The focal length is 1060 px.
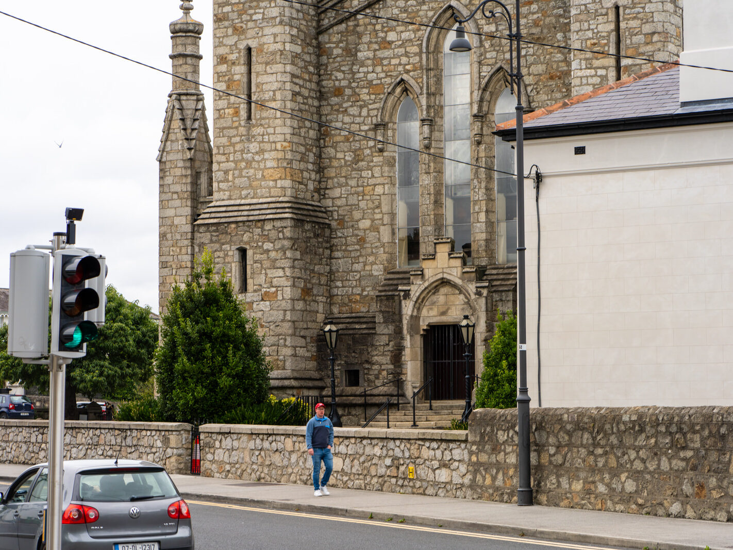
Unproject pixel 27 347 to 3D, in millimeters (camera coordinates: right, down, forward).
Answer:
(-2361, 506, 7367)

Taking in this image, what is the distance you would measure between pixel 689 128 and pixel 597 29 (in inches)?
324

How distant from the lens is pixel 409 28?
29.8 meters

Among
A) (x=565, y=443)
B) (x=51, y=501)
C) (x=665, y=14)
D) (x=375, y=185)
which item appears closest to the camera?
(x=51, y=501)

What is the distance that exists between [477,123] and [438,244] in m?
3.48

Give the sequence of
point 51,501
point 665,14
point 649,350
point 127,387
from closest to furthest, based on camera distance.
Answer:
1. point 51,501
2. point 649,350
3. point 665,14
4. point 127,387

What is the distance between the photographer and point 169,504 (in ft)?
33.6

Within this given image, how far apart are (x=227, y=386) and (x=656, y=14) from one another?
1363 centimetres

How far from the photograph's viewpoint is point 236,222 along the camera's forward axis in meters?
29.2

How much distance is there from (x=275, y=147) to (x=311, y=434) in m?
12.7

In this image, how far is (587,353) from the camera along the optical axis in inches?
740

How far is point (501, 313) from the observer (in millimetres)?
27250

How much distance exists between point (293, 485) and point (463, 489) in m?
4.30

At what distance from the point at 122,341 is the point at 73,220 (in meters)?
47.8

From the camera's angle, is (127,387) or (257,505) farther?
(127,387)

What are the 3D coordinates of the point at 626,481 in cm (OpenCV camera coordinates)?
(361, 287, 1472)

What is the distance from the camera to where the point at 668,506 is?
46.7ft

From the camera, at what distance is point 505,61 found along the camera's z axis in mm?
28469

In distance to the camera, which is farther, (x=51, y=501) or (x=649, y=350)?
(x=649, y=350)

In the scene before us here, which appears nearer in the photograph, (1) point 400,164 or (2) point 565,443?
(2) point 565,443

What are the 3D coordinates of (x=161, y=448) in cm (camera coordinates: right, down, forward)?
(-453, 382, 2334)

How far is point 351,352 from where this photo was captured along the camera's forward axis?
29203mm

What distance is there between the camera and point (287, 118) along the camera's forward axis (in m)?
29.0
